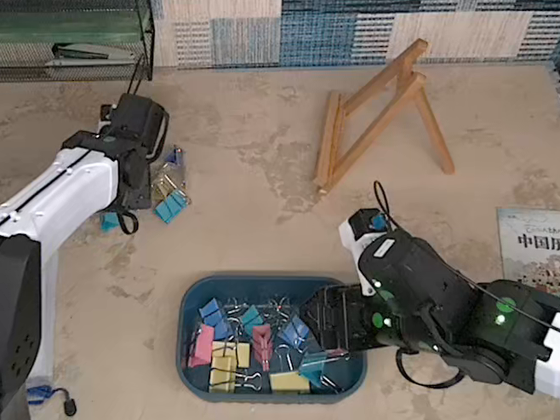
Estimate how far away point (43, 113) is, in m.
1.176
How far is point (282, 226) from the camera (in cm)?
101.9
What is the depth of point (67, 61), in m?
1.107
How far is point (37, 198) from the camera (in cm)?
58.5
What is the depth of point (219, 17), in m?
1.172
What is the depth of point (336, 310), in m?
0.694
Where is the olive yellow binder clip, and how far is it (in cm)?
(283, 382), 84.9 cm
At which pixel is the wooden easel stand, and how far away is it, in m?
(348, 128), 1.094 m
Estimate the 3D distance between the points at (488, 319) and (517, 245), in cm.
48.8
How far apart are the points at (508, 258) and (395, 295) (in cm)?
46.6
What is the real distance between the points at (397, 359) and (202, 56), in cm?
72.5
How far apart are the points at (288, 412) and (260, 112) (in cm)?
51.3
